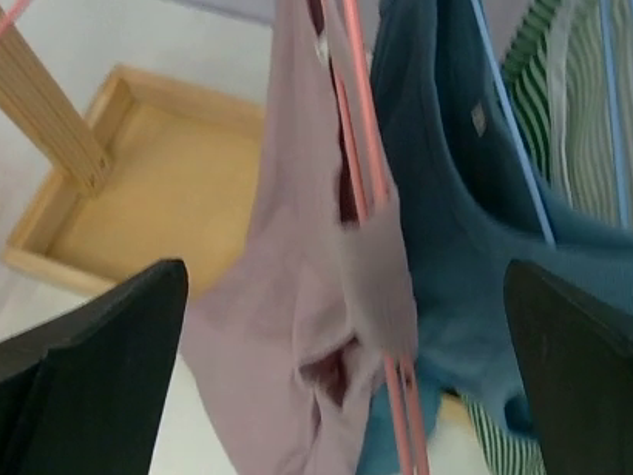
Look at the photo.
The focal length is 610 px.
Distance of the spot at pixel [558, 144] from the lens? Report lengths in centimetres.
34.0 cm

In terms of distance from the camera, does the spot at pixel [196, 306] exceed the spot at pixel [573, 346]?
yes

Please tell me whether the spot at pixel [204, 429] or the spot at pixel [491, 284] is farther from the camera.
the spot at pixel [204, 429]

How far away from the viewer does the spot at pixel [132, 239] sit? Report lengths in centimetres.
62.9 cm

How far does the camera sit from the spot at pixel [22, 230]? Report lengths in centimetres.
58.4 cm

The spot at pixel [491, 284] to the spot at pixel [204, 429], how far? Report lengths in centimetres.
36.3 cm

